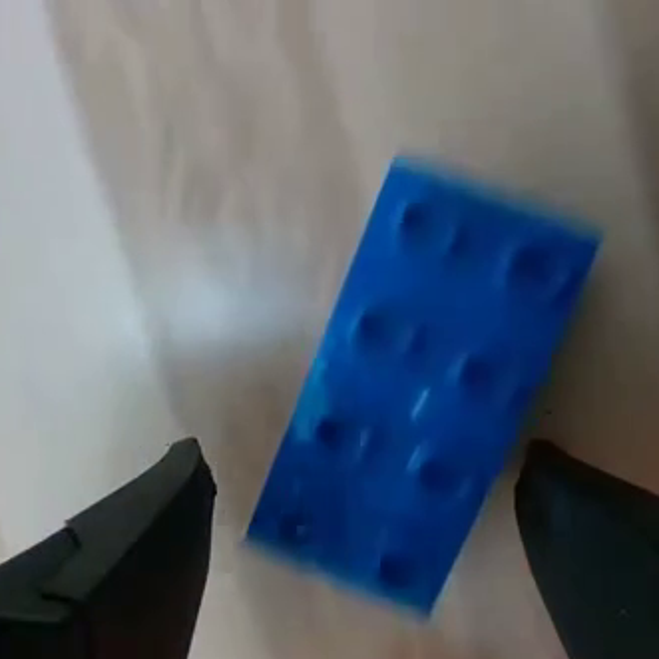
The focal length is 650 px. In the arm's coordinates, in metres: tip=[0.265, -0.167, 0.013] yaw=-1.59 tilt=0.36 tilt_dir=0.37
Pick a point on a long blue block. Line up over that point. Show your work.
Long blue block: at (427, 385)
Going straight down, the gripper lands at: (362, 476)
Error right in the image ≈ 0.010 m
Error up in the image ≈ 0.016 m
Image right, in the arm's axes = (cos(yaw), sin(yaw)) = (cos(-1.59), sin(-1.59)) = (-0.019, -1.000)
Image up, in the arm's axes = (-sin(yaw), cos(yaw)) = (1.000, -0.019)
Move = error right · image right + error up · image up = 0.010 · (-0.019, -1.000) + 0.016 · (1.000, -0.019) = (0.016, -0.010) m
Target = tip + move = (0.265, -0.167) + (0.016, -0.010) = (0.281, -0.177) m
Length of the move = √(0.016² + (-0.010)²) = 0.019 m
Lined up already (within 0.02 m)? 0.019 < 0.02, so yes
